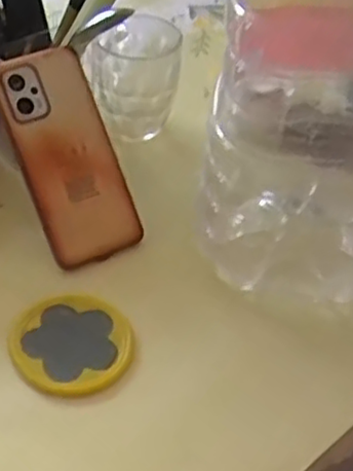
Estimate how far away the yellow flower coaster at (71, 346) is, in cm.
49.7
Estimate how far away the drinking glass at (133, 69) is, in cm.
64.6
